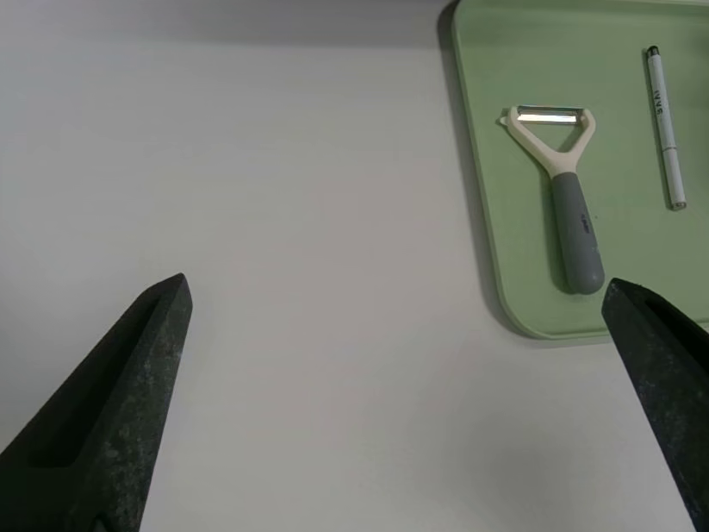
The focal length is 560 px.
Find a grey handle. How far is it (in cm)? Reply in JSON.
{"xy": [585, 274], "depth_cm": 35.3}
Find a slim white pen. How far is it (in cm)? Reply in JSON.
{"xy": [669, 152], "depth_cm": 40.9}
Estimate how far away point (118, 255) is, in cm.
32.5
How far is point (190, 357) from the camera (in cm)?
31.8
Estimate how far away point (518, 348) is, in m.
0.36
